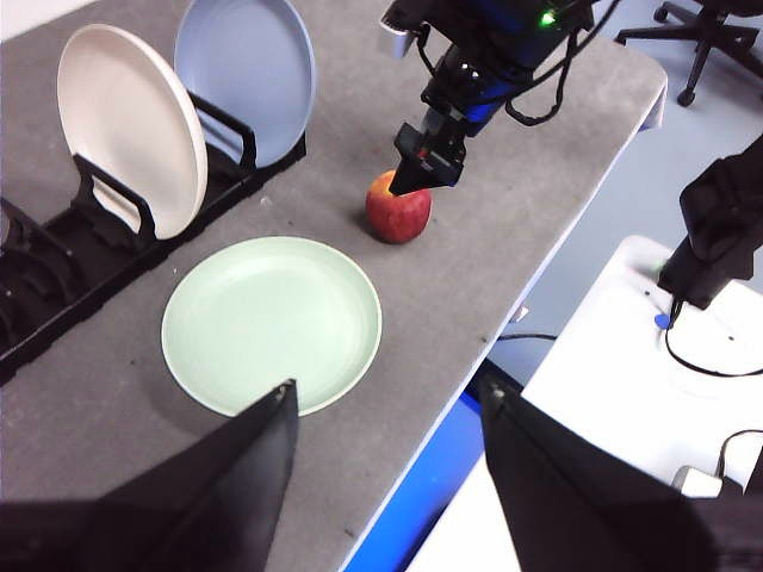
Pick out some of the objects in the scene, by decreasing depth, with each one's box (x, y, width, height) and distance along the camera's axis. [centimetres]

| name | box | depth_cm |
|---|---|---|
| light blue plate | [174, 0, 142, 167] | 60.0 |
| red apple | [366, 170, 66, 73] | 56.2 |
| white plate | [57, 24, 150, 216] | 53.1 |
| light green plate | [161, 237, 221, 179] | 52.4 |
| black dish rack | [0, 93, 306, 293] | 51.2 |

